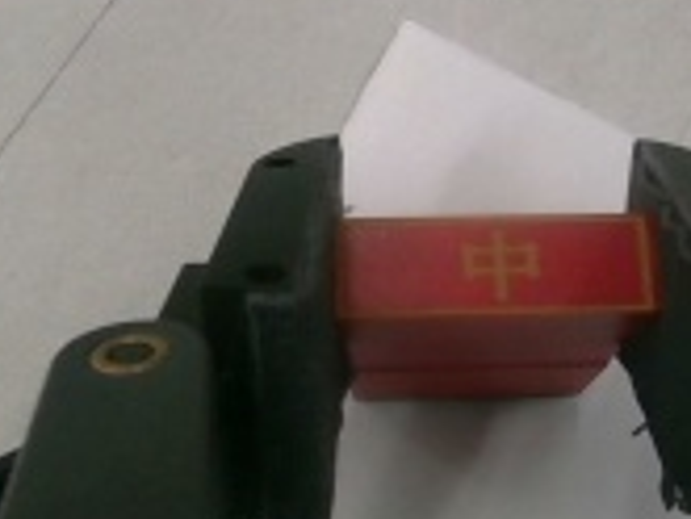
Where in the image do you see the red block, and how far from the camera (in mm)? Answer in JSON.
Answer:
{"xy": [492, 303], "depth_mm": 98}

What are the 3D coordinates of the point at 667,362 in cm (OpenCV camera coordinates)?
(3.5, 1.1, 9.5)

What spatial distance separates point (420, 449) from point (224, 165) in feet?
0.172

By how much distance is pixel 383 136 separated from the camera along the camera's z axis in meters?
0.141

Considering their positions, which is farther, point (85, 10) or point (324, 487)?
point (85, 10)

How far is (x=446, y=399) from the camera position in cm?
12.7

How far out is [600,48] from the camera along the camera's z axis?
144mm

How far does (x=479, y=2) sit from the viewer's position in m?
0.148

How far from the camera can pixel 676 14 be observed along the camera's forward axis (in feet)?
0.476

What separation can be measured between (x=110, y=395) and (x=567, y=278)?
0.168ft

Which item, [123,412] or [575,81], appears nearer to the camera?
[123,412]

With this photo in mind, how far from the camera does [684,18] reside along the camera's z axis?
0.145 metres

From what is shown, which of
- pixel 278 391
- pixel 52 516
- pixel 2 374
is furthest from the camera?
pixel 2 374

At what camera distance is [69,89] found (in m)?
0.148

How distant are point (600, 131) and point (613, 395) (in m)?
0.041

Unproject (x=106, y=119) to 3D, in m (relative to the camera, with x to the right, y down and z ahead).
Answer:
(-0.036, -0.022, 0.146)

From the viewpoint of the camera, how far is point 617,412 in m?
0.124

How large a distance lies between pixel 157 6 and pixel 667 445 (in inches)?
4.17
